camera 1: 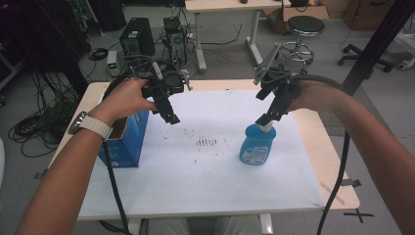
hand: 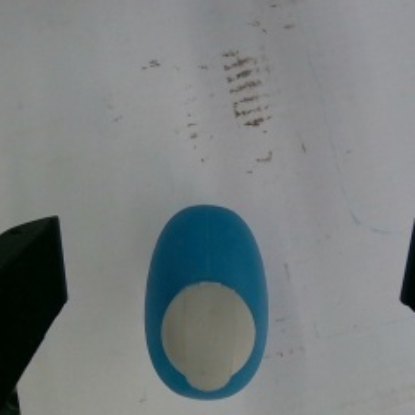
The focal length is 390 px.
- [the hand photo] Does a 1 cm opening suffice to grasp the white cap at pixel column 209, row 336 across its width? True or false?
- False.
